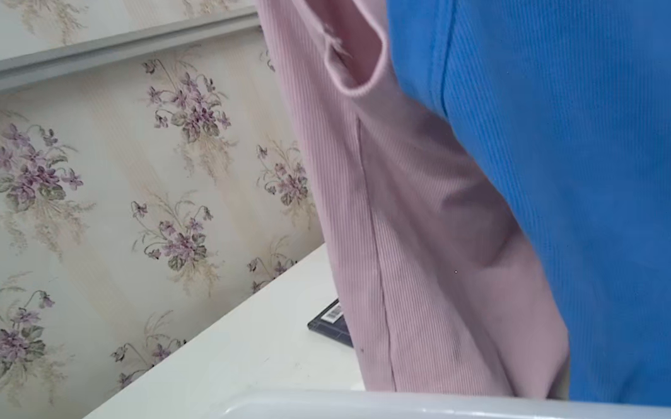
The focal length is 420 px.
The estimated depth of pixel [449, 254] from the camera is 10 in.
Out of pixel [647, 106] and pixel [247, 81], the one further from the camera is pixel [247, 81].
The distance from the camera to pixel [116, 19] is 28 in.
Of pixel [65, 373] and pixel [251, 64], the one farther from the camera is pixel [251, 64].
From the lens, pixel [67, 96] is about 27 in away.
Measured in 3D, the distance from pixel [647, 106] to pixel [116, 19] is 29 in.
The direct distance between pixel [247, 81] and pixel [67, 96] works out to 10 in.
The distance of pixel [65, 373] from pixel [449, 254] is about 25 in.
